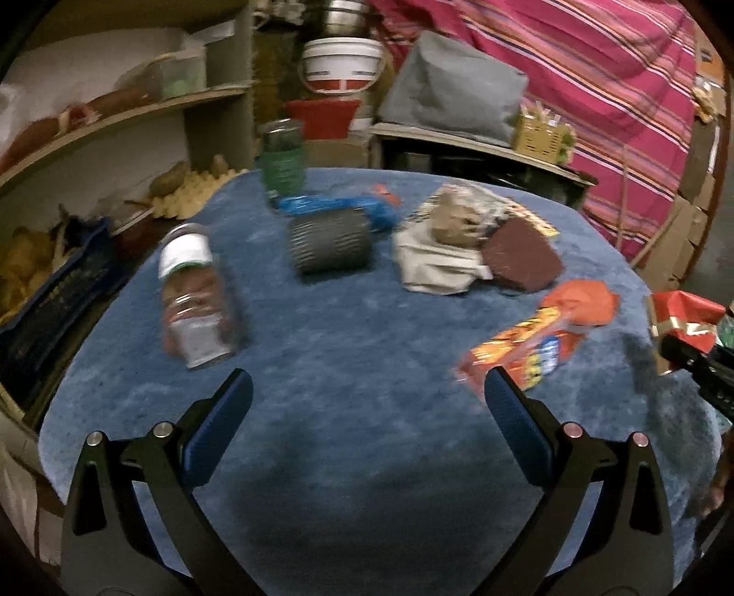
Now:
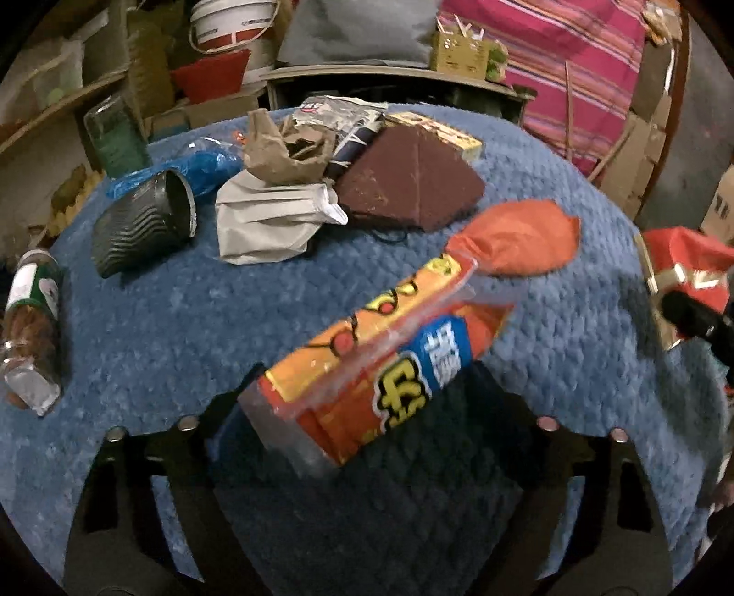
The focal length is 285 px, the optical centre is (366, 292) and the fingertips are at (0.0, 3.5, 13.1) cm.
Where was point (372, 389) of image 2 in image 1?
[525, 363]
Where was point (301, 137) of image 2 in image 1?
[467, 217]
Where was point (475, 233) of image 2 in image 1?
[557, 296]
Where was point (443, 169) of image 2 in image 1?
[542, 253]
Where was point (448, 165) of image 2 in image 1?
[544, 250]
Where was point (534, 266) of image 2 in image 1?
[589, 321]
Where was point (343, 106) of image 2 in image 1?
[480, 195]
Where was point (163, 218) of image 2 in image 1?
[362, 243]
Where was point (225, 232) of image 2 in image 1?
[413, 267]
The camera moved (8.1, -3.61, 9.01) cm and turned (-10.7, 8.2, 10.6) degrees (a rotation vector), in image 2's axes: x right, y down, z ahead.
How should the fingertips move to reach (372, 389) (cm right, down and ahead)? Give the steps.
In image 1: (525, 363)
Lens distortion: large, but it mostly cancels out here
With the camera's turn undone = (525, 363) rotated by (10.7, -8.2, -10.6) degrees = (477, 282)
Shift in y = 282 - 389 = -107 px
Pixels from centre = 282 - 292 = -10 px
Depth = (focal length * move down - pixels from centre * move ahead) / shift = (285 * (-3.61) - (-10) * 9.01) / (-107) = (-1028.85 - (-90.1)) / (-107) = -938.75 / (-107) = 8.8 cm
Right of the camera = (x - centre x) * depth / focal length = (372 - 366) * 8.8 / 285 = 0.2 cm
Down from the camera = (y - centre y) * depth / focal length = (389 - 292) * 8.8 / 285 = 3.0 cm
Offset = (right, down, depth) - fingertips = (0.2, 3.0, 8.8) - (0.0, 3.5, 13.1) = (0.2, -0.5, -4.3) cm
Would the fingertips close on that exact spot? maybe
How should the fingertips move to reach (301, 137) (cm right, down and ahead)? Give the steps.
In image 1: (467, 217)
Lens distortion: too large to triangulate
Estimated depth: about 14.8 cm
Right of the camera: about -3.9 cm
Down from the camera: about -9.2 cm
Offset = (right, down, depth) - fingertips = (-3.9, -9.2, 14.8) - (0.0, 3.5, 13.1) = (-3.9, -12.7, 1.7) cm
Would the fingertips close on that exact spot? no
